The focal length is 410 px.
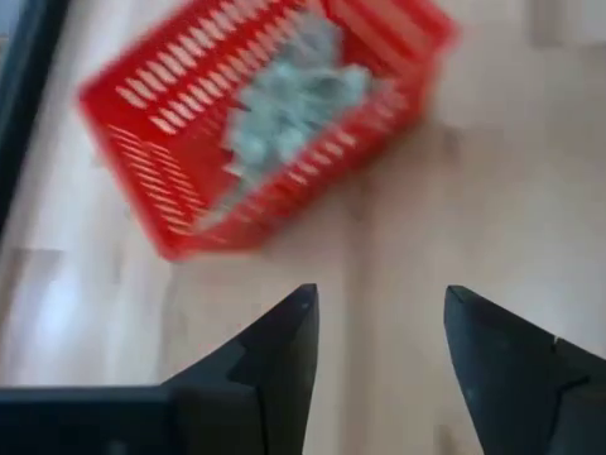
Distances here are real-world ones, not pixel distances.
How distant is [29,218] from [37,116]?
0.07 meters

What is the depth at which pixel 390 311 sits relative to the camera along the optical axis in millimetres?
190

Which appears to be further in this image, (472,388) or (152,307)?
(152,307)

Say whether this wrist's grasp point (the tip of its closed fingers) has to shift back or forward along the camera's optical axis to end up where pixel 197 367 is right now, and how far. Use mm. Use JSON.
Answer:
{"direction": "back", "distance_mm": 41}

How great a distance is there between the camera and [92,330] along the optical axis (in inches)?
9.44

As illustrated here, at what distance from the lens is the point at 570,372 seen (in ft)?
0.19

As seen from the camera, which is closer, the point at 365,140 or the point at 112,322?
the point at 365,140

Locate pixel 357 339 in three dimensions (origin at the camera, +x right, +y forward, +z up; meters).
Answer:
(0.026, 0.191, -0.053)

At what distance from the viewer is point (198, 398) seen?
41 mm

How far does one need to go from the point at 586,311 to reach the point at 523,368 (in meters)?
0.13

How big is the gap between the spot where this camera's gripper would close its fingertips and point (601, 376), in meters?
0.06

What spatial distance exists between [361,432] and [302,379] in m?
0.12

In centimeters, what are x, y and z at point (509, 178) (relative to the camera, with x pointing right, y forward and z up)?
(10.0, 18.8, 2.4)

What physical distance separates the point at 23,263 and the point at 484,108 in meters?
0.29

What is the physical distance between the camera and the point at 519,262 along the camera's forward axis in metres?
0.18

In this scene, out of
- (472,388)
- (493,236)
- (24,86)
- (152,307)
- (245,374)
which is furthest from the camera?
(24,86)

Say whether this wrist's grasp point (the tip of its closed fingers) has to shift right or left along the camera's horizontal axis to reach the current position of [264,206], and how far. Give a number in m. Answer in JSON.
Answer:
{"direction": "left", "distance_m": 0.038}

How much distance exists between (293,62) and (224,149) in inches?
2.46

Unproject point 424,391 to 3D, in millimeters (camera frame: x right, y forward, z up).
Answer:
(54, 176, -73)

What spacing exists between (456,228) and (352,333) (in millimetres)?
71

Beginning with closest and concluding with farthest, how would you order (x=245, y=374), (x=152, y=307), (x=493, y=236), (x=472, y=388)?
(x=245, y=374), (x=472, y=388), (x=493, y=236), (x=152, y=307)

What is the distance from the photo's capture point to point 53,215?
0.895ft

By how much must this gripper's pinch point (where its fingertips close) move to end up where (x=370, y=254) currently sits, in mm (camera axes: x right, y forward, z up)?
(12, 93, 7)

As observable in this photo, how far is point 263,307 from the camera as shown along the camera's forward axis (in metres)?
0.21

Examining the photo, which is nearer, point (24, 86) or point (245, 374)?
point (245, 374)

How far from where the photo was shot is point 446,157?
0.20 m

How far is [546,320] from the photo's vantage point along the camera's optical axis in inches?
6.58
